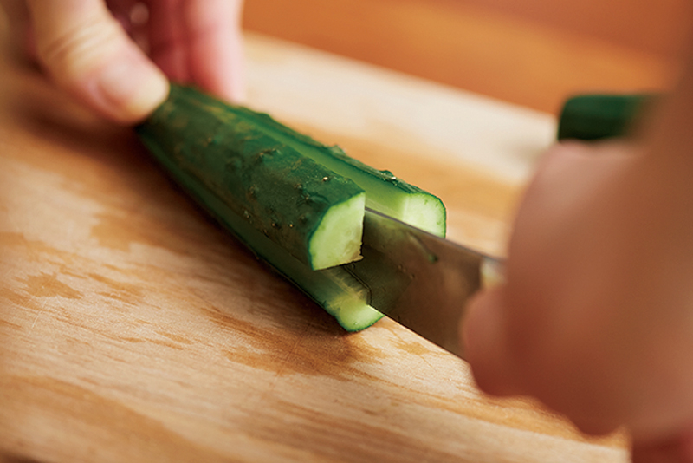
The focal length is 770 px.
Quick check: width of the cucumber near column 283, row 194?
29 millimetres.
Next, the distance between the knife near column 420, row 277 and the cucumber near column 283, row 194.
39 millimetres.
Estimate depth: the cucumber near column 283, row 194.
171 millimetres.
